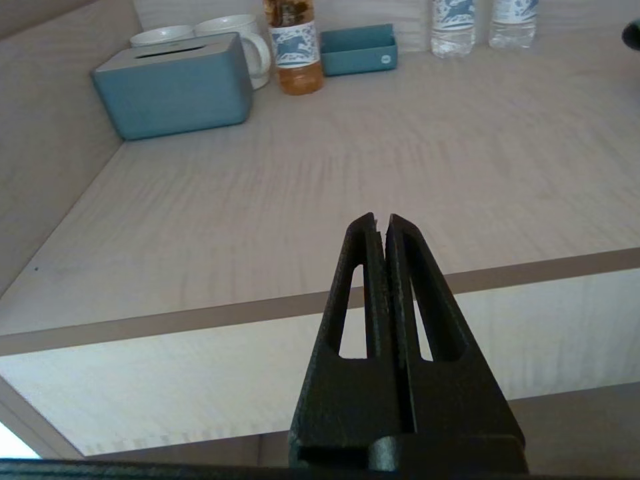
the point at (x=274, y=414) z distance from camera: 0.344 meters
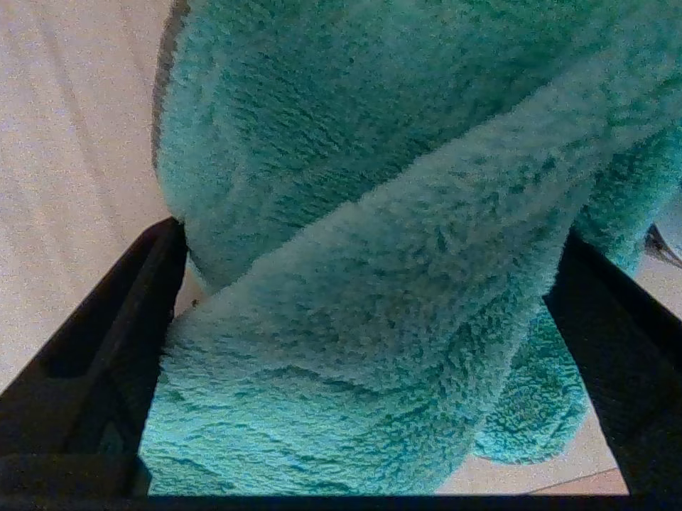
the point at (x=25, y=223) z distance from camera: 0.138 meters
